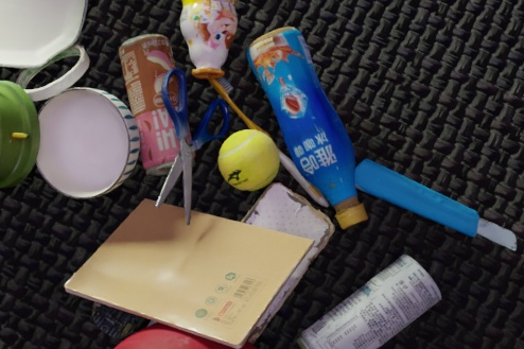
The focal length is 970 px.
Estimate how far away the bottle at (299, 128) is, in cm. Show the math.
Endpoints: (267, 32), (355, 224)
Real size ≈ 22.3 cm
Size in pixels = sqrt((355 - 267)^2 + (224 - 32)^2) = 211 px
Distance from the camera = focal length * real size / size in pixels = 970 * 22.3 / 211 = 102.5 cm
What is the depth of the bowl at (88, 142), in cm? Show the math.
Endpoints: (88, 87), (88, 198)
Real size ≈ 11.9 cm
Size in pixels = 198 - 87 = 111 px
Distance from the camera = focal length * real size / size in pixels = 970 * 11.9 / 111 = 104.0 cm
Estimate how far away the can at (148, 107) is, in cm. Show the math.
Endpoints: (135, 36), (163, 175)
Real size ≈ 15.3 cm
Size in pixels = sqrt((163 - 135)^2 + (175 - 36)^2) = 142 px
Distance from the camera = focal length * real size / size in pixels = 970 * 15.3 / 142 = 104.5 cm
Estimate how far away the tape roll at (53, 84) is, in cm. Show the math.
Endpoints: (18, 85), (87, 51)
Real size ≈ 8.4 cm
Size in pixels = sqrt((87 - 18)^2 + (85 - 51)^2) = 77 px
Distance from the camera = focal length * real size / size in pixels = 970 * 8.4 / 77 = 105.8 cm
